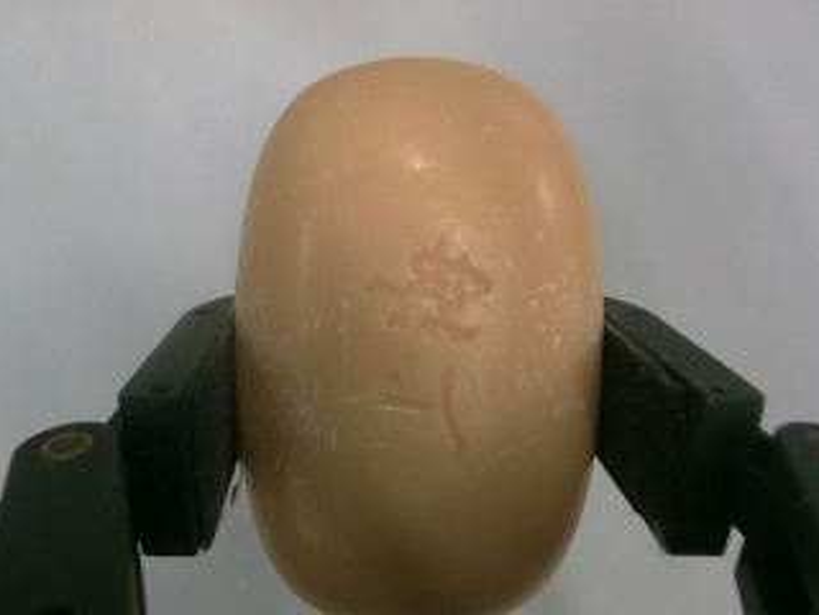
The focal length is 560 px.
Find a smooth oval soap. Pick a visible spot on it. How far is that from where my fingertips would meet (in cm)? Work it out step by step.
Where the fingertips would meet: pixel (411, 339), depth: about 11.2 cm
Smooth oval soap: pixel (418, 308), depth: about 7.5 cm
Forward = object depth - fingertip depth = 7.5 - 11.2 = -3.7 cm
Right of the fingertips: about -0.2 cm
Down from the fingertips: about -0.6 cm
Total distance = sqrt(forward^2 + right^2 + down^2) = sqrt((-3.7)^2 + (-0.2)^2 + (-0.6)^2) = 3.8 cm
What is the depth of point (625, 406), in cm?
8.2
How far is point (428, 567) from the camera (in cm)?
7.8
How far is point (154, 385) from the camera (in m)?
0.070
